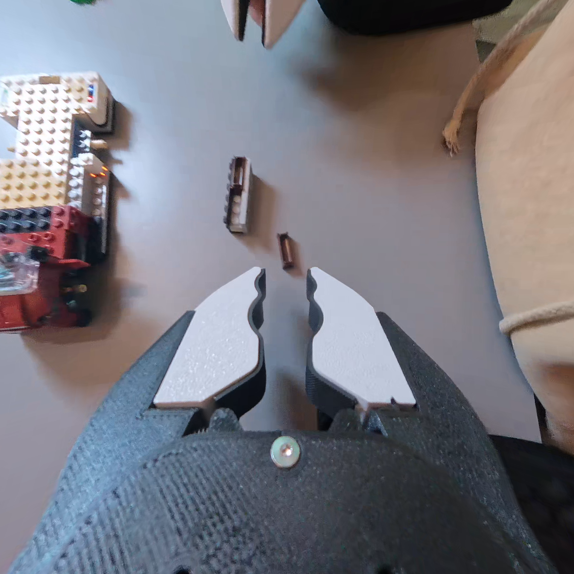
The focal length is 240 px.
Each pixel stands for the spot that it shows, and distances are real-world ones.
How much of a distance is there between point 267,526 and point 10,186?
0.757 ft

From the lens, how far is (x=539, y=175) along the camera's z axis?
139 mm

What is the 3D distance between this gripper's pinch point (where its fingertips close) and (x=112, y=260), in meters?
0.12

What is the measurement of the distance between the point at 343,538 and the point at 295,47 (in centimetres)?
29.4

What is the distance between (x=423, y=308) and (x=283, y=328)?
97mm

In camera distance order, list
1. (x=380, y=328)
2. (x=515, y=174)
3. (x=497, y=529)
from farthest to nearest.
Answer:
1. (x=515, y=174)
2. (x=380, y=328)
3. (x=497, y=529)

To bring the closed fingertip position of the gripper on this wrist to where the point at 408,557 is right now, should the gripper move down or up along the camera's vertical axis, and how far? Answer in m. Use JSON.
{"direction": "down", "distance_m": 0.051}

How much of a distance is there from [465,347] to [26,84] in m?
0.35

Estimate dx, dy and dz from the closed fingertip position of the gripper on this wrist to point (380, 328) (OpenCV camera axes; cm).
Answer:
(3.4, 2.4, -5.7)

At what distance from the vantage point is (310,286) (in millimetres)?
118

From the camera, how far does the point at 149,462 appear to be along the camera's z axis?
0.05 meters

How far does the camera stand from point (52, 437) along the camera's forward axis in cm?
14.4

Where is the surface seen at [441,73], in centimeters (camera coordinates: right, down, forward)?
(13.0, -18.0, 20.3)

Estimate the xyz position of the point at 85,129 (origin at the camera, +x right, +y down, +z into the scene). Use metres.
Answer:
(-0.149, -0.116, 0.178)

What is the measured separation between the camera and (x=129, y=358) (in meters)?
0.15

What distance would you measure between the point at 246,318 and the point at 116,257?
5.17 inches

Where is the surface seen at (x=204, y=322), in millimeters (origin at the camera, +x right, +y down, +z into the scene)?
(-30, 13, 89)

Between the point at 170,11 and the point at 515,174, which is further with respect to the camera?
the point at 170,11

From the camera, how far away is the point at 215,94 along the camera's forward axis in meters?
0.19

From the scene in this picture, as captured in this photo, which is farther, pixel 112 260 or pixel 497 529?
pixel 112 260

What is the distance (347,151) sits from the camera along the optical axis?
0.612 feet

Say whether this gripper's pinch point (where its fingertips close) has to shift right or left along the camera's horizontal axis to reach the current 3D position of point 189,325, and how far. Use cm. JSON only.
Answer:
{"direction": "left", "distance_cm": 3.5}

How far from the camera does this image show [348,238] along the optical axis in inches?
6.81

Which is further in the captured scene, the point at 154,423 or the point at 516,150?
the point at 516,150

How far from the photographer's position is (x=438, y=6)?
20.0cm

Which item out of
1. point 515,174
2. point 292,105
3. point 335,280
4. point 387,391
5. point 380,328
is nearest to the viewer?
point 387,391

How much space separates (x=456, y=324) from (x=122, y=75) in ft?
1.04
